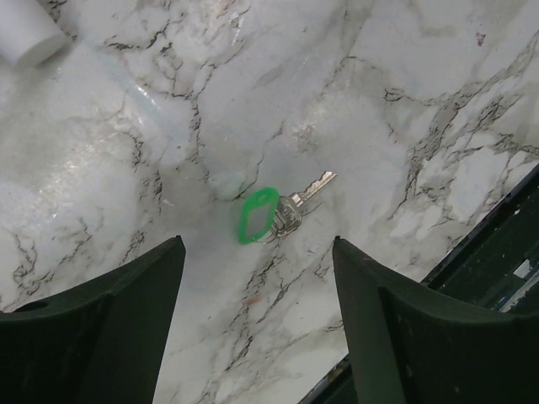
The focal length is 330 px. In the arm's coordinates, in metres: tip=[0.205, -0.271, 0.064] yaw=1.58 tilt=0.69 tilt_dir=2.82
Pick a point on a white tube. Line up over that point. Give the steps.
White tube: pixel (30, 38)
Spot straight below the gripper: (239, 219)
Error right in the picture ≈ -0.085 m
Error up in the picture ≈ 0.088 m
Picture right, in the arm's axes = (cos(yaw), sin(yaw)) = (cos(1.58), sin(1.58)) = (-0.009, 1.000)
Picture up, in the arm's axes = (-sin(yaw), cos(yaw)) = (-1.000, -0.009)
Move = error right * picture right + error up * picture up = -0.085 * (-0.009, 1.000) + 0.088 * (-1.000, -0.009) = (-0.087, -0.086) m
Target = tip + move = (0.205, -0.271) + (-0.087, -0.086) = (0.118, -0.357) m
Length of the move = sqrt((-0.087)^2 + (-0.086)^2) = 0.122 m
Already lined up (within 0.02 m)? 0.122 >= 0.02, so no
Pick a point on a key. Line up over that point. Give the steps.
Key: pixel (285, 210)
Spot straight below the gripper: (239, 219)
Error right in the picture ≈ 0.028 m
Error up in the picture ≈ 0.003 m
Picture right, in the arm's axes = (cos(yaw), sin(yaw)) = (cos(1.58), sin(1.58)) = (-0.009, 1.000)
Picture up, in the arm's axes = (-sin(yaw), cos(yaw)) = (-1.000, -0.009)
Move = error right * picture right + error up * picture up = 0.028 * (-0.009, 1.000) + 0.003 * (-1.000, -0.009) = (-0.003, 0.028) m
Target = tip + move = (0.205, -0.271) + (-0.003, 0.028) = (0.202, -0.243) m
Length of the move = sqrt((-0.003)^2 + 0.028^2) = 0.028 m
Already lined up (within 0.02 m)? 0.028 >= 0.02, so no
